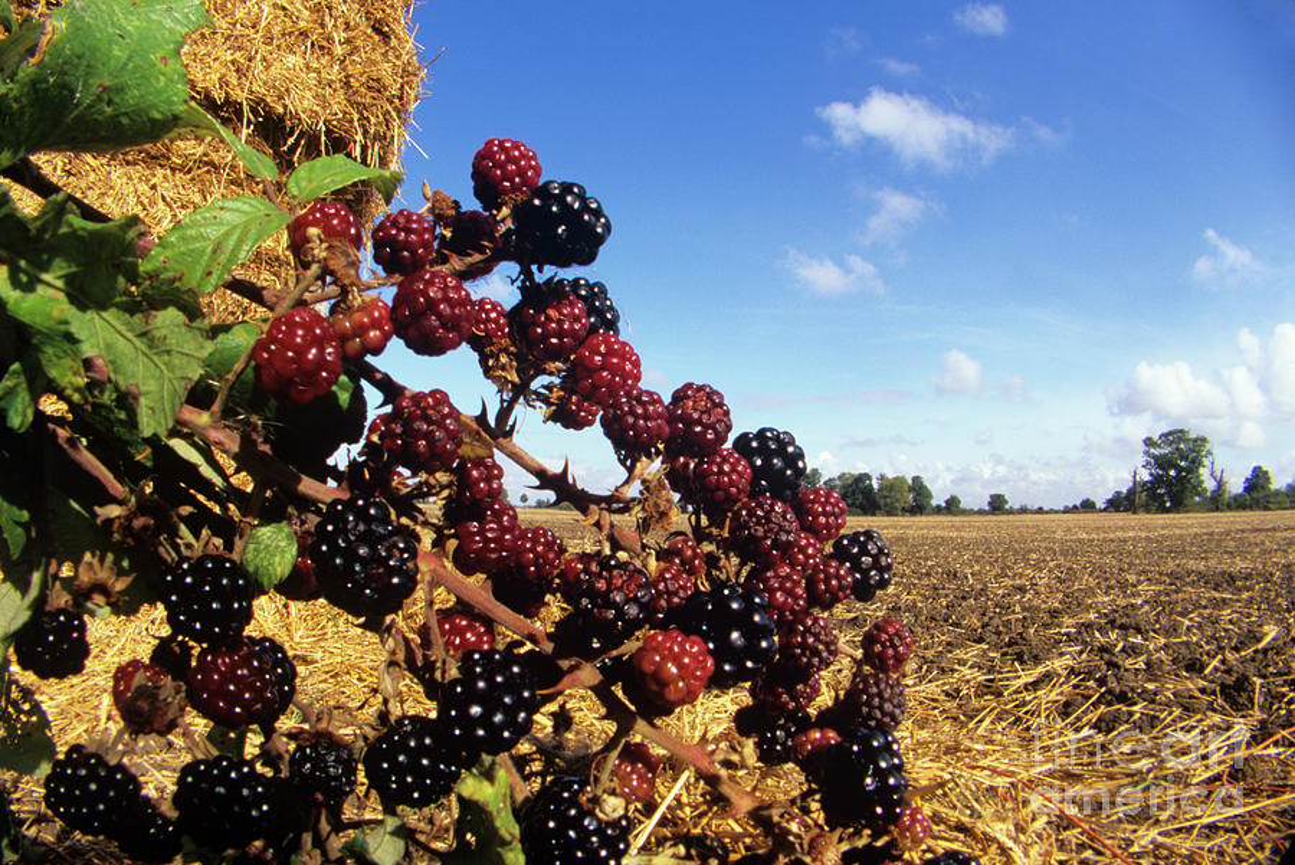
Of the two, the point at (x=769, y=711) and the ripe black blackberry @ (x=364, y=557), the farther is the point at (x=769, y=711).
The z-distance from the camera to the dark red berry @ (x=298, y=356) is 15.2 cm.
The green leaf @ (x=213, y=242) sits 15.9 cm from the camera.
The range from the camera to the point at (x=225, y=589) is 15.9 cm.
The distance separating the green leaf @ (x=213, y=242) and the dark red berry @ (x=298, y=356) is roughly 2.8 cm.
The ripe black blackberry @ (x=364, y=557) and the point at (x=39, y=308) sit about 6.3 cm from each other.
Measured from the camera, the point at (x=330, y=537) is 15.6 cm away.
